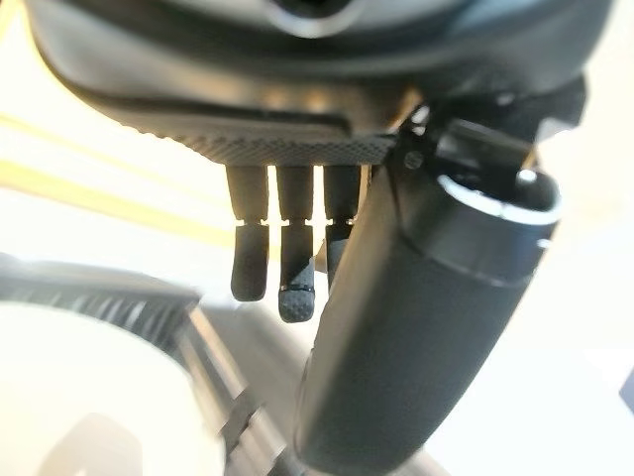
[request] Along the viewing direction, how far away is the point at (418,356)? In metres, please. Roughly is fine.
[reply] Seen from the camera, the point at (418,356) lies at a depth of 0.06 m.
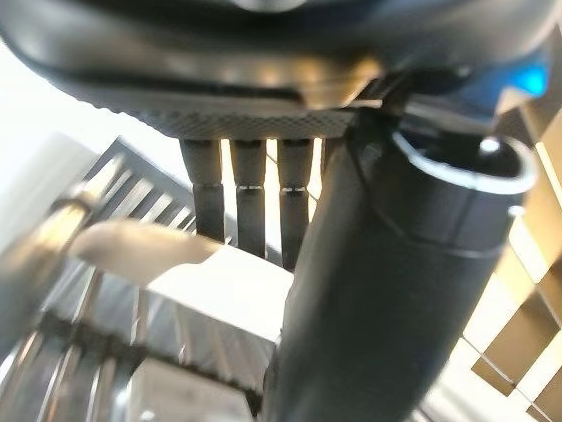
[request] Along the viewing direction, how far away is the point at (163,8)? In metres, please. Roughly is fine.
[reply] Seen from the camera, the point at (163,8) lies at a depth of 0.04 m.
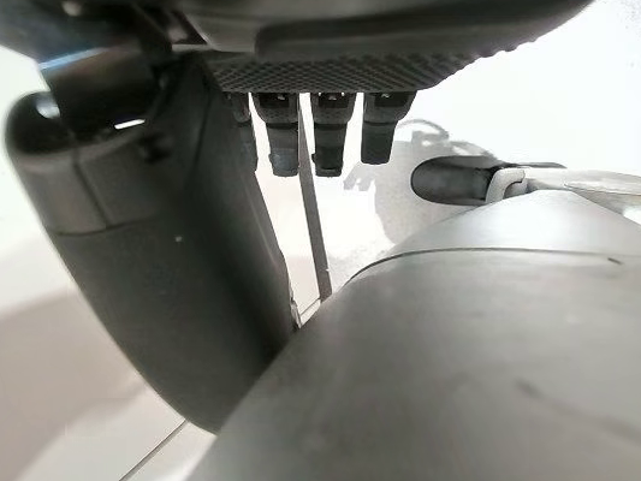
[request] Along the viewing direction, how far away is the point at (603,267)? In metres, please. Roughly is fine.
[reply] Seen from the camera, the point at (603,267) lies at a depth of 0.10 m.
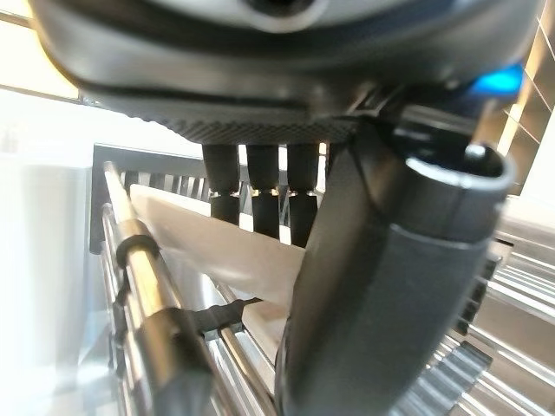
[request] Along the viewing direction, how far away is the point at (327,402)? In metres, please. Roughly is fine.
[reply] Seen from the camera, the point at (327,402) lies at a depth of 0.07 m.
